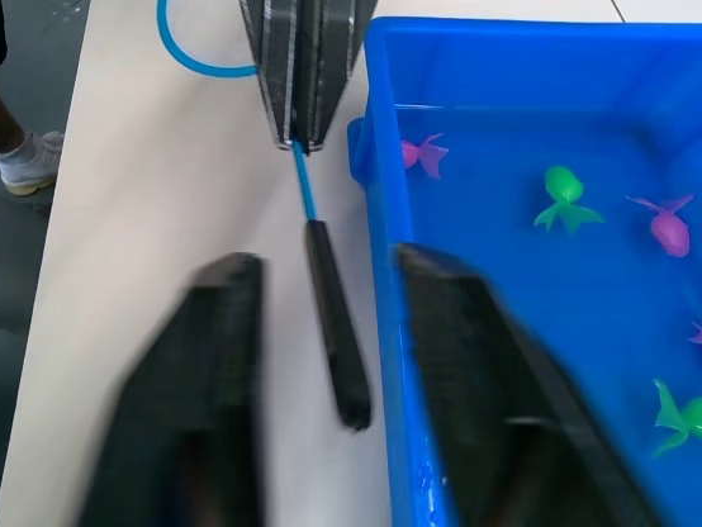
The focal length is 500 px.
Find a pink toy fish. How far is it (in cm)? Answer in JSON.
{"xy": [430, 153], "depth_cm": 28.0}
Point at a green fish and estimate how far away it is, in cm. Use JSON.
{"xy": [565, 188], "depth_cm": 26.6}
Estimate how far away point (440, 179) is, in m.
0.279
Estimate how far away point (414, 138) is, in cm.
28.2
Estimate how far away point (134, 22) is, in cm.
37.1
